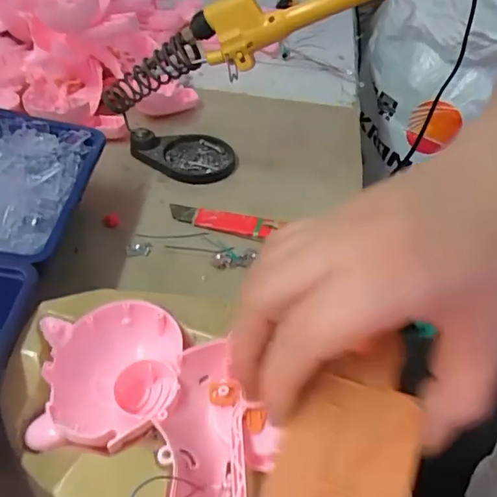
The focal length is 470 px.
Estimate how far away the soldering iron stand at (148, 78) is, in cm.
40.3
